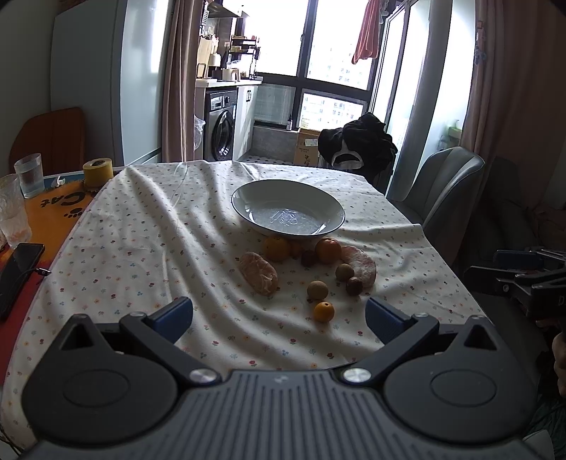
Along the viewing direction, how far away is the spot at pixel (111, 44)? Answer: 67.4cm
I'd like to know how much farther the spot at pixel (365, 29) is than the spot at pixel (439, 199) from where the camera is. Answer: 63.7cm
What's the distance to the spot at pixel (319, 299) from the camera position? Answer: 34.0cm
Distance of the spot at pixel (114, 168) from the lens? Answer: 61.2cm
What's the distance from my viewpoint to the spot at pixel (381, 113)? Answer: 212.3cm
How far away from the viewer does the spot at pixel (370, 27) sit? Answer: 157.1cm
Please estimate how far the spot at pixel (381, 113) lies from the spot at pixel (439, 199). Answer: 149.4cm
